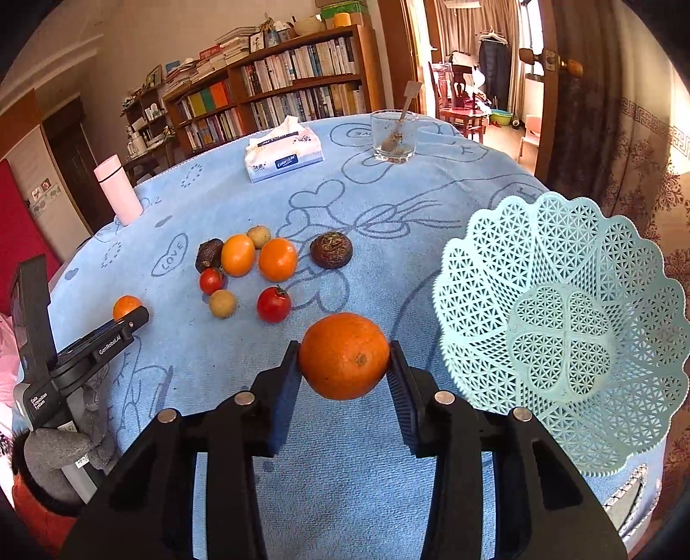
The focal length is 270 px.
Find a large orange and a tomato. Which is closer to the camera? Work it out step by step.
Large orange: at (343, 354), depth ≈ 9.8 cm
Tomato: at (274, 304), depth ≈ 20.2 cm
Compare the depths: 9.8 < 20.2
Answer: large orange
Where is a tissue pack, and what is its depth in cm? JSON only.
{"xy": [291, 146], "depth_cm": 37.8}
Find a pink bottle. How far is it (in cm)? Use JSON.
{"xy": [123, 199], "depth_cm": 40.4}
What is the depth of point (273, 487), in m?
0.122
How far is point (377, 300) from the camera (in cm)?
21.2
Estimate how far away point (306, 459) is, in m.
0.135
